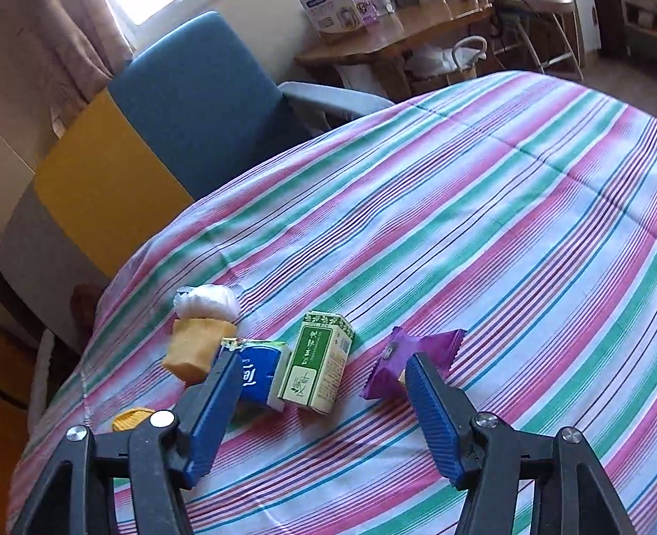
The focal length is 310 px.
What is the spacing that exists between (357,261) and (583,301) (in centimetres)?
20.3

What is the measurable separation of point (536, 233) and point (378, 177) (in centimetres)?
19.0

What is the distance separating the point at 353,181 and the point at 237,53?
0.659 m

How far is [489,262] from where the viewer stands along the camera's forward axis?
230 mm

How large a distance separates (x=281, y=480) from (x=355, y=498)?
0.062 m

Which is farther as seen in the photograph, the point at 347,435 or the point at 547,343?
the point at 347,435

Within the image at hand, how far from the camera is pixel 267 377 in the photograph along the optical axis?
231 mm

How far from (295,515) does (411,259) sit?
232 mm

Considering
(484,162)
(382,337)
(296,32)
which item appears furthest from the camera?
(296,32)

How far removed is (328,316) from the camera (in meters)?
0.236

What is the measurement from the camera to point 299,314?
287 millimetres

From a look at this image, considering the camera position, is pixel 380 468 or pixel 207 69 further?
pixel 207 69

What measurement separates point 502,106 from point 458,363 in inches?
13.79

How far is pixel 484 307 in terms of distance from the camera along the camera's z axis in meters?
0.213

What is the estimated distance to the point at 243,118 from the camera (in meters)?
0.780

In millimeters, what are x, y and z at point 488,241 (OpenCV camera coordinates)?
(136, -22, 241)

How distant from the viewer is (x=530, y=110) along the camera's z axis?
0.311 m

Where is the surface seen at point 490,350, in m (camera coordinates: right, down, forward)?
(0.114, 0.057, 0.192)

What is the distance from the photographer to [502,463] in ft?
0.180

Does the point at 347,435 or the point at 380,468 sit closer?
the point at 380,468

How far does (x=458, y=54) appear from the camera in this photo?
71.6 cm

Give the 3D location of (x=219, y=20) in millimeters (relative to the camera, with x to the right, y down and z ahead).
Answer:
(-309, -713, 647)

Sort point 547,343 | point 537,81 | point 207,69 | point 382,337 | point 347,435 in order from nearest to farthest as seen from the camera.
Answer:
point 547,343, point 347,435, point 382,337, point 537,81, point 207,69
